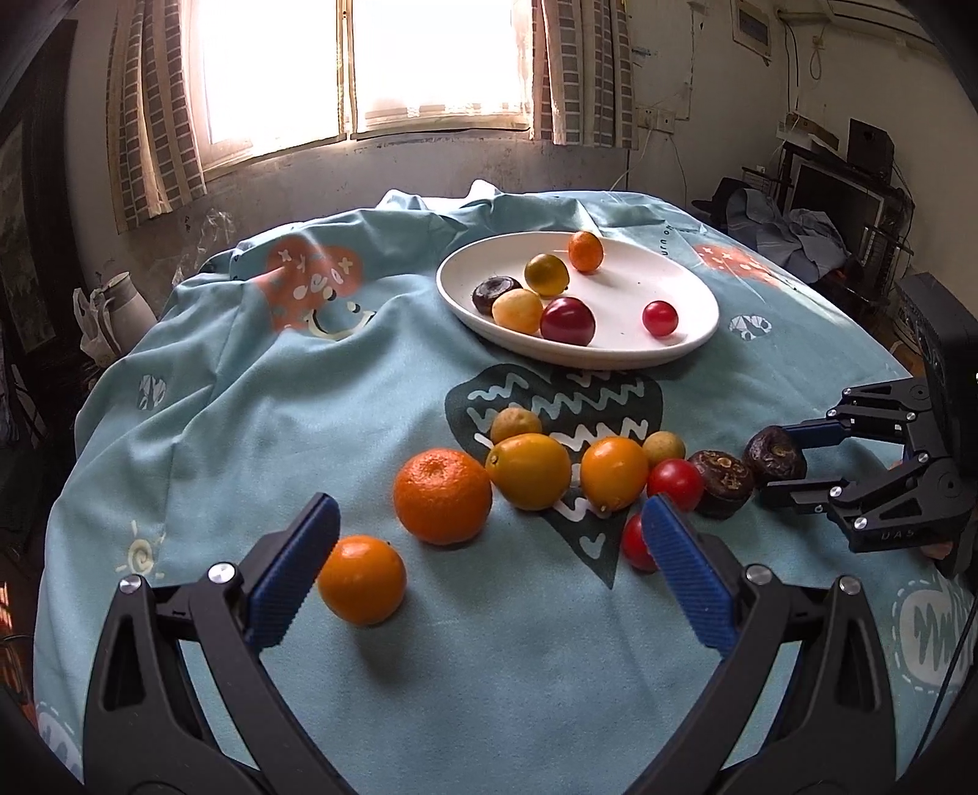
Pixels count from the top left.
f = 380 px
### When passing the glossy red tomato at (677,479) over to the big mandarin at (443,492), does the object travel leftward in the photo?
(a) no (b) yes
b

### Seen from the camera, in which direction would pushing the big mandarin at (443,492) sideways first bring it nearer to the glossy red tomato at (677,479): left or right?
(a) right (b) left
a

